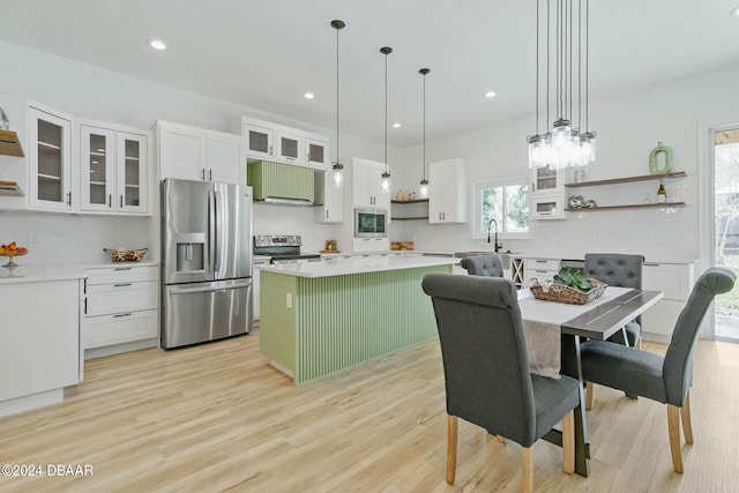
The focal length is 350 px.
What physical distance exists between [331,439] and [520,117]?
520cm

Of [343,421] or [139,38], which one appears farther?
[139,38]

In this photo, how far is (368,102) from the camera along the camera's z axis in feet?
15.7

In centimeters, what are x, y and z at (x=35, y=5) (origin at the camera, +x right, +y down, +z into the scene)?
(-264, -191, 279)

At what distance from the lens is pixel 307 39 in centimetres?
327

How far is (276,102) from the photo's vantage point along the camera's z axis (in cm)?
475

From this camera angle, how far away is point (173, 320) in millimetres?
3707

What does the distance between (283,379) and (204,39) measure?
10.3 ft

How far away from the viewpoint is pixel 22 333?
239 centimetres

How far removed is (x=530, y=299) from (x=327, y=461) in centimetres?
157

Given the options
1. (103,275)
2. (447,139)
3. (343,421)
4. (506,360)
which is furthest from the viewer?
(447,139)

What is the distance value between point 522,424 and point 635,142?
4520 mm

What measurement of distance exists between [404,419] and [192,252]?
112 inches

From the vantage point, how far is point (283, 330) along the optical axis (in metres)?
2.95

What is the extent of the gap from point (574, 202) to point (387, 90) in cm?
292

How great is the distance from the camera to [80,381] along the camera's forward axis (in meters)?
2.62

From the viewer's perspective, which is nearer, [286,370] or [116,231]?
[286,370]

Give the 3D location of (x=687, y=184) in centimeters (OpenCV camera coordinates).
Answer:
(366, -72, 407)

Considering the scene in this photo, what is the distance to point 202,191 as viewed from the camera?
3885 millimetres

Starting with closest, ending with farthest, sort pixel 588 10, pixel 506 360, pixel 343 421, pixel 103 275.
pixel 506 360 → pixel 343 421 → pixel 588 10 → pixel 103 275

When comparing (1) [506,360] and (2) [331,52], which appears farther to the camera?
(2) [331,52]

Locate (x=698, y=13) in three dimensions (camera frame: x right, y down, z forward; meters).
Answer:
(2.68, -1.90, 2.88)

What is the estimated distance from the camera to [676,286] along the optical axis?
3.79m
